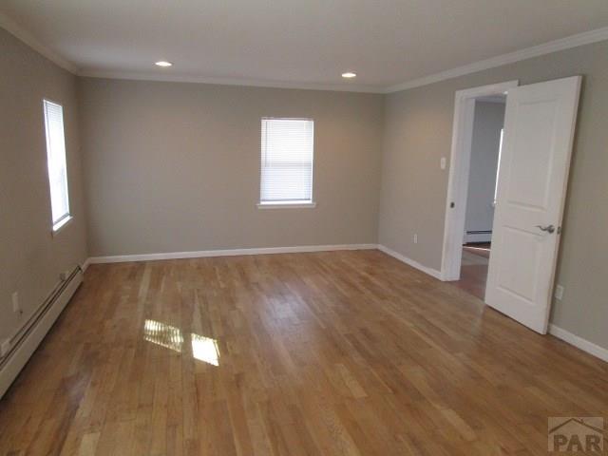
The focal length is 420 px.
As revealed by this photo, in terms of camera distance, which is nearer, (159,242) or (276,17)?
(276,17)

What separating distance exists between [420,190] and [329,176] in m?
1.36

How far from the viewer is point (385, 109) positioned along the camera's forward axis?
20.0ft

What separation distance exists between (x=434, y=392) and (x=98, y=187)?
454 cm

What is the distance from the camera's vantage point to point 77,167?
193 inches

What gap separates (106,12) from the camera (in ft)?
8.98

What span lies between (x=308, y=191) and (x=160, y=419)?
4.17 meters

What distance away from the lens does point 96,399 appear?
252cm

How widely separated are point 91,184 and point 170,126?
1.21m

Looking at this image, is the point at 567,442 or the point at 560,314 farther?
the point at 560,314

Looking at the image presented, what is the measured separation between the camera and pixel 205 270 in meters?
5.19

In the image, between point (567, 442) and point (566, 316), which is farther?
point (566, 316)

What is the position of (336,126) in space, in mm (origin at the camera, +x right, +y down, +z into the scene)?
(466, -1438, 5969)

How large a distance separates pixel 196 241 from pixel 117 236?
3.24 feet

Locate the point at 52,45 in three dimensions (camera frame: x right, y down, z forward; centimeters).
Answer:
(-219, -160, 366)

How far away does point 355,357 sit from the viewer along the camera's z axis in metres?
3.10

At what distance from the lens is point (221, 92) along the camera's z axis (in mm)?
5438

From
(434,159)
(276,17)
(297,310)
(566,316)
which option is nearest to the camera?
(276,17)

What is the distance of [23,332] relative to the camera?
293 cm

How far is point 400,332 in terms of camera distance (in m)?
3.57

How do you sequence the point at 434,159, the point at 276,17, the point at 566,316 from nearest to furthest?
the point at 276,17, the point at 566,316, the point at 434,159

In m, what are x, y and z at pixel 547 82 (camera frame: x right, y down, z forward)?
(1.94, -1.16, 3.35)

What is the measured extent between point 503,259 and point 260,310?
7.64ft
